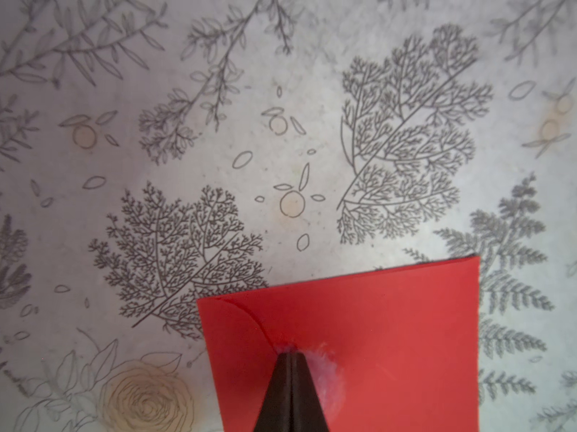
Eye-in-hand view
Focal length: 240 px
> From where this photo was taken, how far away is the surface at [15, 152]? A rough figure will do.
80 millimeters
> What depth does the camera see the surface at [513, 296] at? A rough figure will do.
91 millimeters
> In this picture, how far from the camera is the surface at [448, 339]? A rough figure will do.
92 millimeters
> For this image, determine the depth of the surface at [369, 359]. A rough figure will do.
93 millimeters
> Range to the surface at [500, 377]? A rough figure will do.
96 millimeters
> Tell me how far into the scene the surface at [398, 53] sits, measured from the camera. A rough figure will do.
77 millimeters
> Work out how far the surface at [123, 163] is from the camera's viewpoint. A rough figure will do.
81 millimeters
